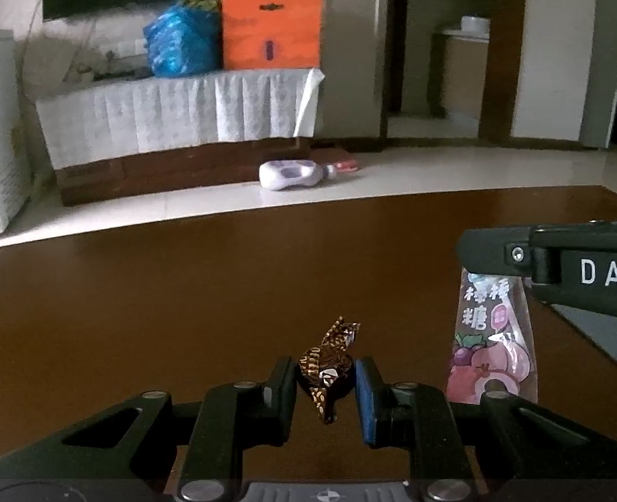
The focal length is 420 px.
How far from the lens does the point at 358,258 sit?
38.7 cm

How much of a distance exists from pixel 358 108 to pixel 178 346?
7.555ft

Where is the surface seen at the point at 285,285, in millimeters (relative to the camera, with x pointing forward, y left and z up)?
(350, 19, -28)

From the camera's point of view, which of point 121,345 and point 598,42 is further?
point 598,42

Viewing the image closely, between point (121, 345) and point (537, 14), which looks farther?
point (537, 14)

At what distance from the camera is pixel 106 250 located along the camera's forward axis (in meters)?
0.397

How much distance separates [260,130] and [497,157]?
5.432 feet

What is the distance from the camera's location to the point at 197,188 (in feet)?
6.190

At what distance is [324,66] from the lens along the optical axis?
2190 mm

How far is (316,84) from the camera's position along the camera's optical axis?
1776 mm

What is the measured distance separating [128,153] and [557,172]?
8.292ft

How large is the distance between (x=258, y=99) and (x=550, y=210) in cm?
151.0

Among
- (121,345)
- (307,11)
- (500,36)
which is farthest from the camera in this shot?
(500,36)

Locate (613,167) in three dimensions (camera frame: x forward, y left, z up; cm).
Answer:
(272.5, -246.0, 69.8)

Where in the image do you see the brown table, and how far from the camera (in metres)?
(95, 331), 0.293 metres

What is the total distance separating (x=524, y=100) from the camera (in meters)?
2.703

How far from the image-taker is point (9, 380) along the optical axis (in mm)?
241

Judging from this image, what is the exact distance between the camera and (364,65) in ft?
7.374
